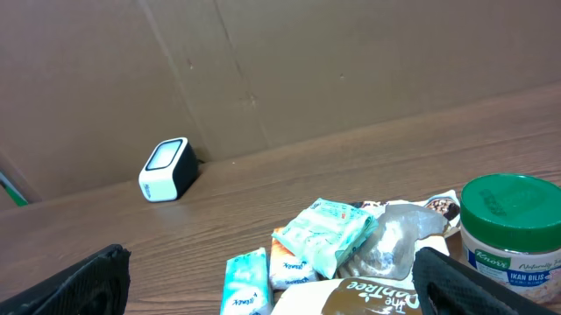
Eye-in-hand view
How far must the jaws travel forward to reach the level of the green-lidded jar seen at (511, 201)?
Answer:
0.107 meters
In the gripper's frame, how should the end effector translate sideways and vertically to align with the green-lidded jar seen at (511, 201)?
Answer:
0.174 meters to the right, 0.047 meters down
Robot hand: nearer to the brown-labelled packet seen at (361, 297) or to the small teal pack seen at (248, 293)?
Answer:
the brown-labelled packet
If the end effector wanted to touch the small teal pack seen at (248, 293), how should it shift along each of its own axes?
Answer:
0.030 meters to the left, 0.173 meters down, 0.130 meters forward
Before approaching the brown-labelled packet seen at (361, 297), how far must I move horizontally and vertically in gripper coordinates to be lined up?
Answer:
0.058 meters to the right, 0.101 meters down
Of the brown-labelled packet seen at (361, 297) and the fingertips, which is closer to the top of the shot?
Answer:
the fingertips
